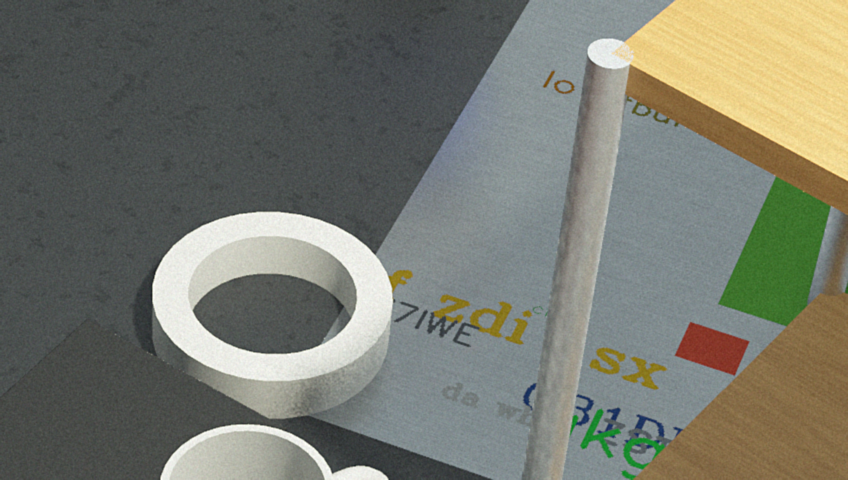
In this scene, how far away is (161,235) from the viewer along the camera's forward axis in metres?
1.255

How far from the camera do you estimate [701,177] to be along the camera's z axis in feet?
4.312

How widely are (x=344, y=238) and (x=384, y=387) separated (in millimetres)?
77

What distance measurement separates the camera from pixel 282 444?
1.016 meters

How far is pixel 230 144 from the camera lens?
51.39 inches

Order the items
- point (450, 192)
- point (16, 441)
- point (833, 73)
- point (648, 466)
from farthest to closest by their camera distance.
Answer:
1. point (450, 192)
2. point (648, 466)
3. point (16, 441)
4. point (833, 73)

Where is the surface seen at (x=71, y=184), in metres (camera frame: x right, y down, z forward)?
(-0.168, -0.026, 1.276)

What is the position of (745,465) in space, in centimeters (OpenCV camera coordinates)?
(13.9, 9.8, 115.9)

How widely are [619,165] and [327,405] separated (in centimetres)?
22.3

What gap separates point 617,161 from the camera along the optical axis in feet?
4.324

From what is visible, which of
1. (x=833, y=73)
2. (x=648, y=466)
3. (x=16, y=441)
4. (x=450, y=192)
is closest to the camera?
(x=833, y=73)

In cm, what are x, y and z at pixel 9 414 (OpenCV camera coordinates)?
(-16.9, 7.1, 109.1)

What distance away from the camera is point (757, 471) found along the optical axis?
3.796 feet

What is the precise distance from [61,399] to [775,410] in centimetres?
31.7

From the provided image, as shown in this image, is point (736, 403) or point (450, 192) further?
point (450, 192)

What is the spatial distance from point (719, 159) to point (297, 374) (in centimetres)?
27.7

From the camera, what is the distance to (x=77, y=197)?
1269 mm

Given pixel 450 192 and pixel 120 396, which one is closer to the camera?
pixel 120 396

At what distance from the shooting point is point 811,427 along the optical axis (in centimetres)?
117.9

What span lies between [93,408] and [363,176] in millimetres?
247

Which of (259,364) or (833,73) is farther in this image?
(259,364)

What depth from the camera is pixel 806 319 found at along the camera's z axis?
4.029 feet

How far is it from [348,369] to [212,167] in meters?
0.166
